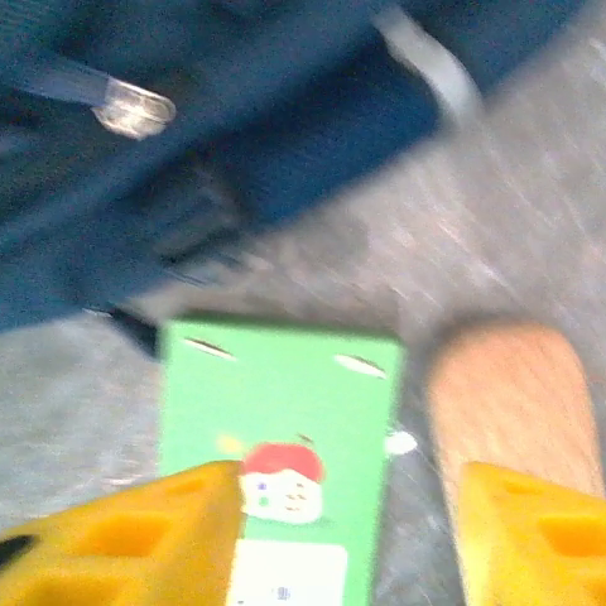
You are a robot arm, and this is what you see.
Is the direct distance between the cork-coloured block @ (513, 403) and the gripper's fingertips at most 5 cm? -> No.
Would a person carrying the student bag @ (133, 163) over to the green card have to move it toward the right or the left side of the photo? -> Right.
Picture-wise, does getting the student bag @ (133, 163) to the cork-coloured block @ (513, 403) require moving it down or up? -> Down.
